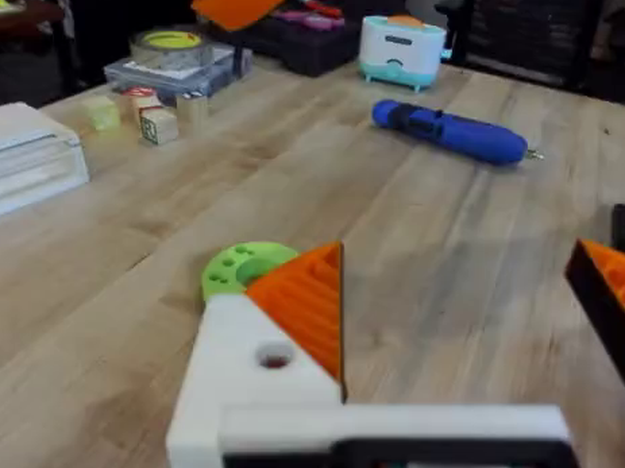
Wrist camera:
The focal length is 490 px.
The actual distance between the tape roll at <172, 49> and point <49, 409> is close to 20.7 inches.
Seen from the camera, point <64, 362> lies at a depth of 13.4 inches.
Between point <49, 409> and point <432, 127>, the nearer to the camera turns out to be point <49, 409>.
The depth of the tape roll at <172, 49> is 27.2 inches.
Seen from the camera, point <421, 7> lies at a depth of 94.1 inches.
